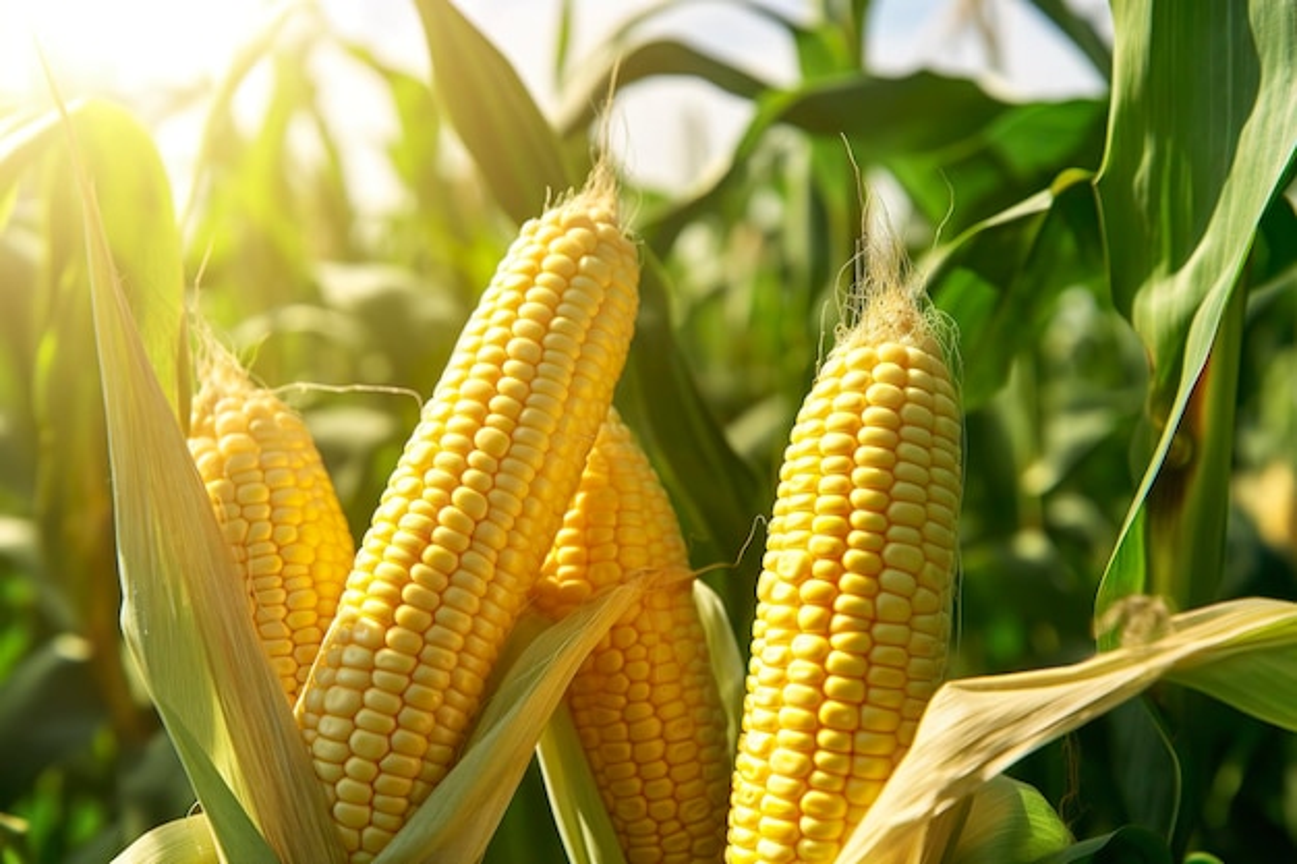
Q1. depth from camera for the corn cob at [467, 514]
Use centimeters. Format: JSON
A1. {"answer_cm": 51}

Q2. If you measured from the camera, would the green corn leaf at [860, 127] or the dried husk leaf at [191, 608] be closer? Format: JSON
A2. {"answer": "dried husk leaf"}

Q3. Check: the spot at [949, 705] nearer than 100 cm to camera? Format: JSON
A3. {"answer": true}

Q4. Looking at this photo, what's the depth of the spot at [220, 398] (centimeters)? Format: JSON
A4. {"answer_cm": 59}

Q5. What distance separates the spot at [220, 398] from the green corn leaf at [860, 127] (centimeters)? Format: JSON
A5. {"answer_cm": 33}

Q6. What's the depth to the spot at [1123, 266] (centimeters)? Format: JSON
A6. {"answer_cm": 59}

